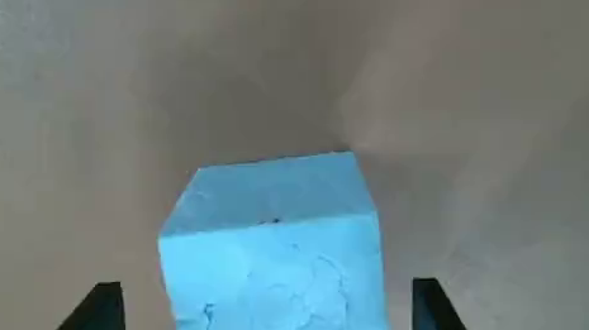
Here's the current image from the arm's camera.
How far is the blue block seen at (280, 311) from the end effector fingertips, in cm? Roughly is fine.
2
